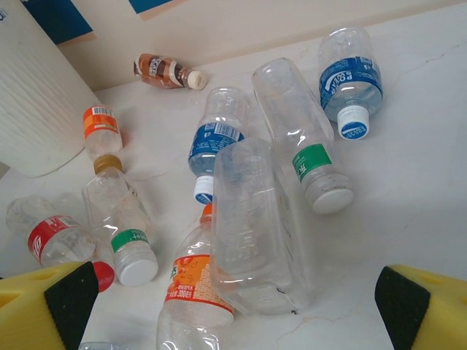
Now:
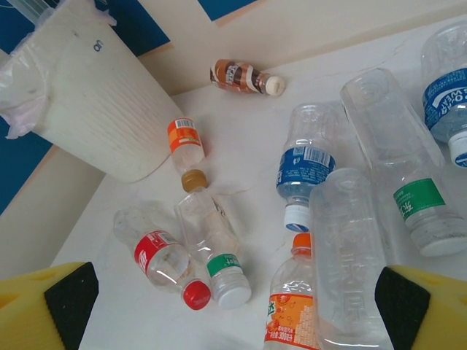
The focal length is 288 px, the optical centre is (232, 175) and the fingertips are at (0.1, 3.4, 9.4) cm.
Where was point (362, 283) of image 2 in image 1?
[254, 224]
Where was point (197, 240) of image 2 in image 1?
[102, 218]
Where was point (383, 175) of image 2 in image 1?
[283, 144]
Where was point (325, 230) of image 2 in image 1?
[224, 185]
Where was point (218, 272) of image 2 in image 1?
[122, 246]
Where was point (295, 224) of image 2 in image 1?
[204, 193]
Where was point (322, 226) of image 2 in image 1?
[223, 182]
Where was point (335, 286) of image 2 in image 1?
[231, 231]
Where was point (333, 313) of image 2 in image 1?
[228, 254]
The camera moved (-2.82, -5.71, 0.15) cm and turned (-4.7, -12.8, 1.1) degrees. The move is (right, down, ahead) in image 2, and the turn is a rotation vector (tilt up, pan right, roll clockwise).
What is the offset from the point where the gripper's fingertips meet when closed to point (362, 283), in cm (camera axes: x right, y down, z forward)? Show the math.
Match in image 1: (254, 224)
Lens distortion: small
Corrected for the turn = (254, 224) rotated by (4.7, 12.8, -1.1) degrees = (321, 200)
Disparity in y = 200 - 283 = -83 px
Pixels from centre = 200 - 175 = 25 px
Depth = (focal length * move down - pixels from centre * move ahead) / disparity = (288 * (-5.71) - 25 * 0.15) / (-83) = (-1644.48 - 3.75) / (-83) = -1648.23 / (-83) = 19.9 cm
Right of the camera: about 9.1 cm
Down from the camera: about 7.5 cm
From the fingertips = (right, down, depth) - fingertips = (9.1, 7.5, 19.9) - (0.1, 3.4, 9.4) = (9.0, 4.1, 10.5) cm
Would closing now pinch that exact spot? no
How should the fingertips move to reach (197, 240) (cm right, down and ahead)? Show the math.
Match in image 1: (102, 218)
Lens distortion: small
Corrected for the turn = (102, 218) rotated by (4.7, 12.8, -1.1) degrees = (175, 194)
Disparity in y = 194 - 240 = -46 px
Pixels from centre = 194 - 175 = 19 px
Depth = (focal length * move down - pixels from centre * move ahead) / disparity = (288 * (-5.71) - 19 * 0.15) / (-46) = (-1644.48 - 2.85) / (-46) = -1647.33 / (-46) = 35.8 cm
Right of the camera = (x - centre x) * depth / focal length = (197 - 232) * 35.8 / 288 = -4.4 cm
Down from the camera = (y - centre y) * depth / focal length = (240 - 175) * 35.8 / 288 = 8.1 cm
From the fingertips = (right, down, depth) - fingertips = (-4.4, 8.1, 35.8) - (0.1, 3.4, 9.4) = (-4.5, 4.7, 26.4) cm
Would closing now pinch that exact spot? no
